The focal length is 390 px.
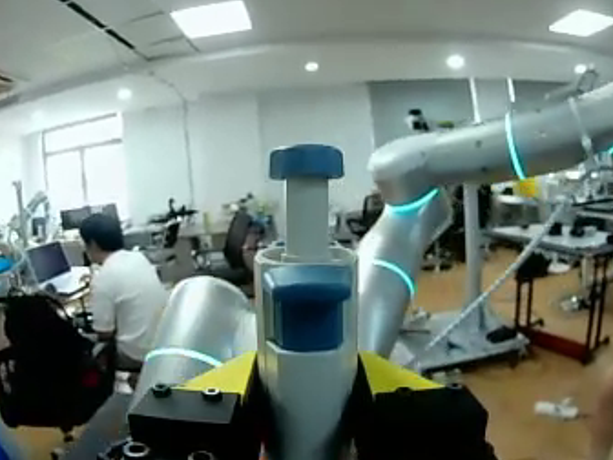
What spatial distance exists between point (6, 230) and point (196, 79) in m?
2.906

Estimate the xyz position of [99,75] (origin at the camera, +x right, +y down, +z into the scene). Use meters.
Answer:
(-2.232, -1.630, 3.497)

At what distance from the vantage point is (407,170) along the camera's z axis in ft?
1.874

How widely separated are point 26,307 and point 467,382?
2168mm

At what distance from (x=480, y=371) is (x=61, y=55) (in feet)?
13.774

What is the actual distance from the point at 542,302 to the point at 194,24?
3.835m

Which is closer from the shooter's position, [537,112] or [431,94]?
[537,112]

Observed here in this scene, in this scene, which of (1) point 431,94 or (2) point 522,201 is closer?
(2) point 522,201

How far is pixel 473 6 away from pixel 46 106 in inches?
194.50

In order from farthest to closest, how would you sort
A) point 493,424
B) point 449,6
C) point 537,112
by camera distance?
point 449,6 → point 493,424 → point 537,112

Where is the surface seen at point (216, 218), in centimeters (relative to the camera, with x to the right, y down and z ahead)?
(-111.9, -14.1, 472.4)

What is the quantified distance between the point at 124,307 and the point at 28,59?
2725 mm

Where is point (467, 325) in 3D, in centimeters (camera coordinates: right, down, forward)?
(109.0, 66.0, 241.7)

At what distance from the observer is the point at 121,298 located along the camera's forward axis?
1.717m

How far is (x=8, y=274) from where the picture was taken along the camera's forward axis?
2.359 meters

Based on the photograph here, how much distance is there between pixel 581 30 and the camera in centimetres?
305.7

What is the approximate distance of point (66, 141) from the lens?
518.9 cm

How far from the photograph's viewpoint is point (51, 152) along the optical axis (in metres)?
5.157

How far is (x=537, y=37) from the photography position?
11.429 feet

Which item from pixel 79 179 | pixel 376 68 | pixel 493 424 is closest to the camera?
pixel 493 424

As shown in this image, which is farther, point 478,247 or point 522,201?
point 522,201

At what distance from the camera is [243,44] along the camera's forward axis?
3.542 metres

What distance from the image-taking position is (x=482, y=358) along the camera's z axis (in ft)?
7.155
